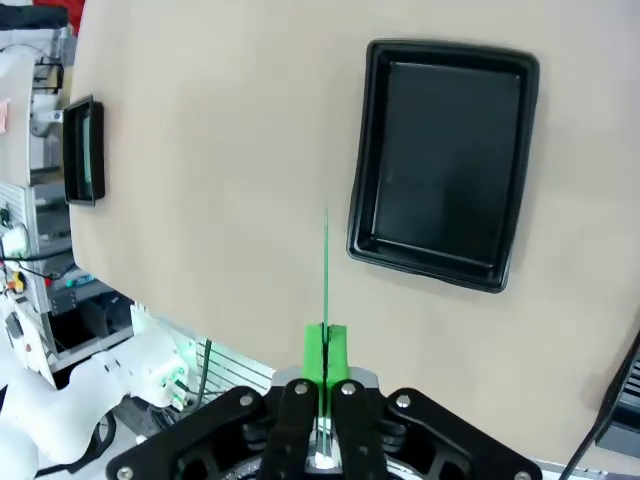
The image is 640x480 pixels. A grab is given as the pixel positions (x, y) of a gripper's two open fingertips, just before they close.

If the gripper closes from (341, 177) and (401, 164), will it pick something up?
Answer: Yes

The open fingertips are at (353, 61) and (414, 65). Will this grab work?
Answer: No

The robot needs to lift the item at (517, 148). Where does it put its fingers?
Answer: [[497, 170], [536, 178]]

